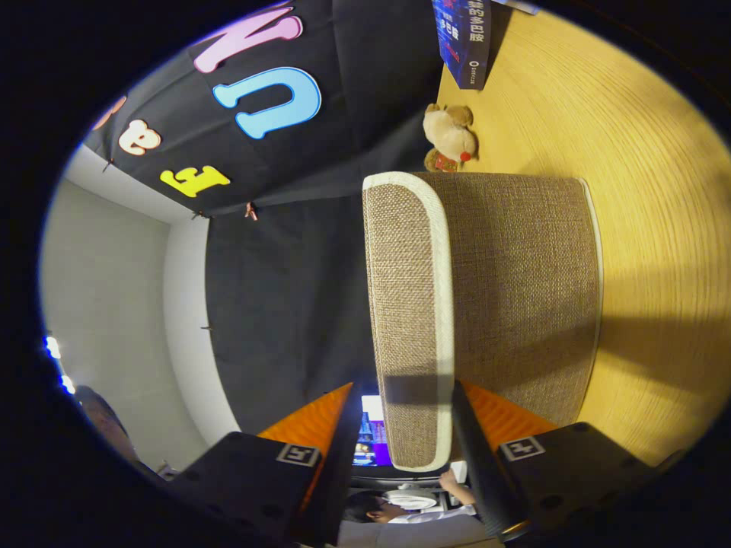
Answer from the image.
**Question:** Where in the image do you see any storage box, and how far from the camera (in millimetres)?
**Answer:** (522, 290), 131 mm

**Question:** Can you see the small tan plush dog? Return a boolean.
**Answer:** true

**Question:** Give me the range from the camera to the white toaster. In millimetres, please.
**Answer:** This photo doesn't show any white toaster.

